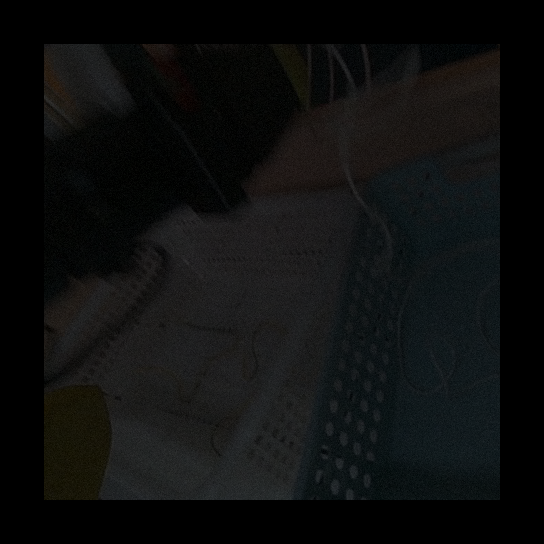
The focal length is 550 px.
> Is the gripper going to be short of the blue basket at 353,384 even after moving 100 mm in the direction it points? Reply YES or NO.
YES
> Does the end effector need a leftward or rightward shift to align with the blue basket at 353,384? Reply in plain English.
Going by the photo, right.
